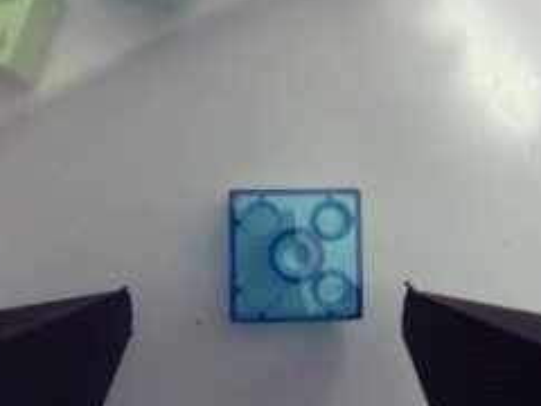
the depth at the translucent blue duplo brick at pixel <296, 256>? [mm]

116 millimetres

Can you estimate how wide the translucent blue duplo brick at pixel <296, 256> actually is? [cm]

3.1 centimetres

